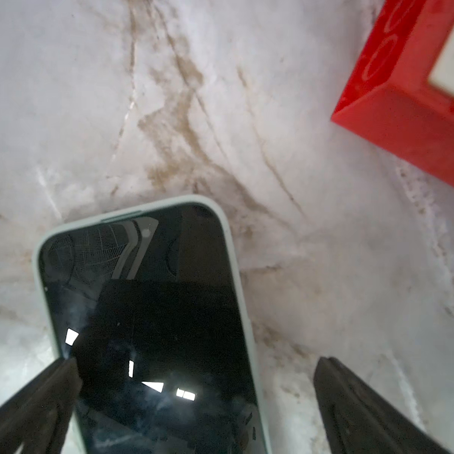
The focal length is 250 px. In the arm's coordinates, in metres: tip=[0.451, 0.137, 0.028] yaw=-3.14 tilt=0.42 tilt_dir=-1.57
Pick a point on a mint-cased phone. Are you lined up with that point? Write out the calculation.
Mint-cased phone: at (154, 334)
Going straight down, the gripper lands at: (199, 366)
Error right in the image ~ -0.017 m
Error up in the image ~ 0.011 m
Image right, in the arm's axes = (cos(yaw), sin(yaw)) = (cos(-3.14), sin(-3.14)) = (-1.000, -0.002)
Image up, in the arm's axes = (-sin(yaw), cos(yaw)) = (0.002, -1.000)
Move = error right * image right + error up * image up = -0.017 * (-1.000, -0.002) + 0.011 * (0.002, -1.000) = (0.017, -0.011) m
Goal = tip + move = (0.451, 0.137) + (0.017, -0.011) = (0.468, 0.126) m
Length of the move = sqrt(0.017**2 + (-0.011)**2) = 0.02025 m
Lined up (within 0.02 m)? 0.02025 >= 0.02, so no
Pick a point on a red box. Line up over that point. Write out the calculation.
Red box: at (453, 129)
Going straight down, the gripper lands at: (199, 366)
Error right in the image ~ 0.073 m
Error up in the image ~ 0.078 m
Image right, in the arm's axes = (cos(yaw), sin(yaw)) = (cos(-3.14), sin(-3.14)) = (-1.000, -0.002)
Image up, in the arm's axes = (-sin(yaw), cos(yaw)) = (0.002, -1.000)
Move = error right * image right + error up * image up = 0.073 * (-1.000, -0.002) + 0.078 * (0.002, -1.000) = (-0.073, -0.078) m
Goal = tip + move = (0.451, 0.137) + (-0.073, -0.078) = (0.378, 0.059) m
Length of the move = sqrt((-0.073)**2 + (-0.078)**2) = 0.107 m
Already lined up (within 0.02 m)? 0.107 >= 0.02, so no
